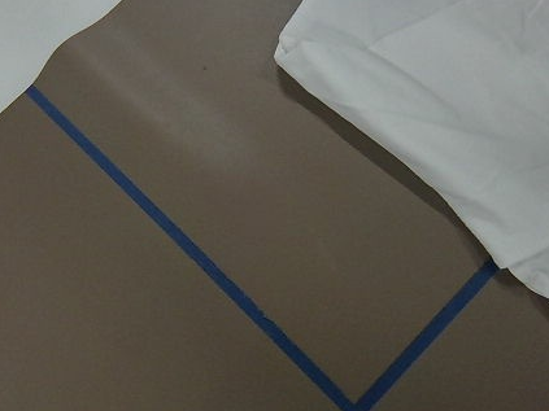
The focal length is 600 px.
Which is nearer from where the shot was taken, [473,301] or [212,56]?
[473,301]

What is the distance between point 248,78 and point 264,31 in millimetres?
47

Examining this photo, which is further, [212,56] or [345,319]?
[212,56]

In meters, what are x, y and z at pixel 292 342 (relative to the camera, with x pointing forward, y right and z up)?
(0.443, 0.013, -0.101)

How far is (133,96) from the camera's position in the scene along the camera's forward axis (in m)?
0.53

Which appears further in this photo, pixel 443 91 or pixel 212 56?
pixel 212 56

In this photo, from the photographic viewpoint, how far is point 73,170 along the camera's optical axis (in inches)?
20.20

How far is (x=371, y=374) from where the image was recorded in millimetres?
429

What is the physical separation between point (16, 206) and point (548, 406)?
1.433 ft

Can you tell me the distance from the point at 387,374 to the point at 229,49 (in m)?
0.30

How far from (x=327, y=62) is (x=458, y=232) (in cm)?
17.7

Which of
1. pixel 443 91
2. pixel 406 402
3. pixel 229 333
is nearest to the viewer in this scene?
pixel 406 402

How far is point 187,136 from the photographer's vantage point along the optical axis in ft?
1.67

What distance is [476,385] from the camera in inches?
16.44

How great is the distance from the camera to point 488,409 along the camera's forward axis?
41.2cm

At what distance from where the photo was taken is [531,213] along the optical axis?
0.44m

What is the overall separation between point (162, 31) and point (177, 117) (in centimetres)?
8.9

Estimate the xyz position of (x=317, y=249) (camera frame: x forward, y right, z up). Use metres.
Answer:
(0.463, 0.033, -0.034)

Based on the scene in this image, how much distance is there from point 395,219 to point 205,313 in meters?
0.16

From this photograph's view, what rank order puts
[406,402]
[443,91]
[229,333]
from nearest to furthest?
1. [406,402]
2. [229,333]
3. [443,91]

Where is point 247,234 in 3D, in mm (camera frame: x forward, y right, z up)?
(474, -22, -22)

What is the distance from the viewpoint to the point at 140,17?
55.4cm

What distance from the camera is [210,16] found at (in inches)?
21.45
